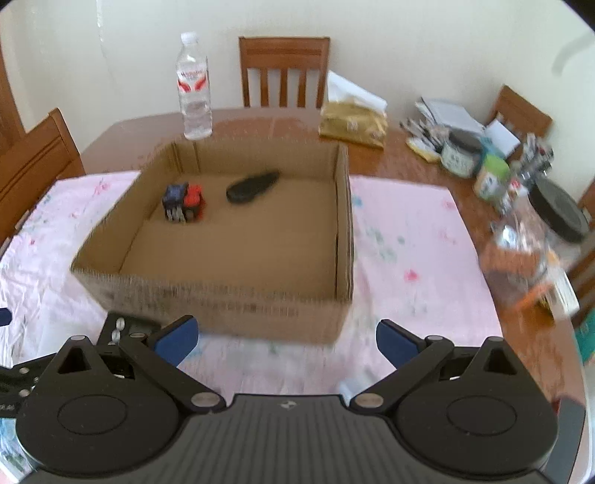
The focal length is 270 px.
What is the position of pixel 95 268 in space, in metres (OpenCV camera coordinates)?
(-0.197, 0.014, 0.233)

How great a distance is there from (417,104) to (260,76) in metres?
0.718

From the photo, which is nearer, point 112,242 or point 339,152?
point 112,242

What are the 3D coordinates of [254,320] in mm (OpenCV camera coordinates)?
(-27, 50, 211)

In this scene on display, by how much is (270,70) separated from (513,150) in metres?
1.140

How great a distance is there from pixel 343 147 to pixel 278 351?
0.256 m

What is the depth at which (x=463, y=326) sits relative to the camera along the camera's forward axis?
0.250 metres

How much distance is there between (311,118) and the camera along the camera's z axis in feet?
1.863

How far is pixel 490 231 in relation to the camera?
1.146ft

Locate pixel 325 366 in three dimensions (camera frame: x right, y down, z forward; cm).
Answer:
(3.3, 9.8, 23.1)

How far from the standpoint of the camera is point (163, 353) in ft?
0.313

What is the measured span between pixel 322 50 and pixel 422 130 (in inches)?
28.15

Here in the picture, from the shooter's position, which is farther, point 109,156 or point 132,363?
point 109,156

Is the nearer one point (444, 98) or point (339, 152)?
point (339, 152)

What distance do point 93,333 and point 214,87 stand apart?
125.0cm

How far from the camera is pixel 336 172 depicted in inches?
14.49

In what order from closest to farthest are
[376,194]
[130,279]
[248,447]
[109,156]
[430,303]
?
[248,447]
[130,279]
[430,303]
[376,194]
[109,156]

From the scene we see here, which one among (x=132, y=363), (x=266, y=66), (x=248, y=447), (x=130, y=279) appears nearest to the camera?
(x=248, y=447)

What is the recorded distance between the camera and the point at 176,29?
0.864 m

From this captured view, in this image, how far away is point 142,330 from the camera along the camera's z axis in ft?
0.783

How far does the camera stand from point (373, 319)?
26.0 cm

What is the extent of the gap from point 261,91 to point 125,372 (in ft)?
4.143

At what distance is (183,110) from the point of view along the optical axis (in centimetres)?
46.0
